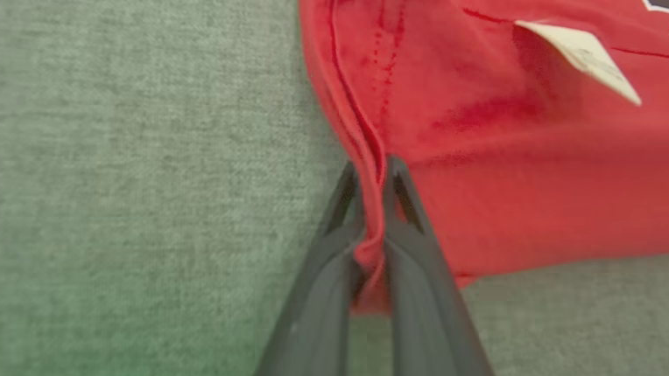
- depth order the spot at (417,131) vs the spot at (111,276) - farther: The spot at (417,131).
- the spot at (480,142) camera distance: 110 mm.
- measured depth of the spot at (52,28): 98 mm.
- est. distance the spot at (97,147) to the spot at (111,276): 28 mm.
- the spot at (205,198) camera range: 95 mm.
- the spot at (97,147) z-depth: 93 mm.
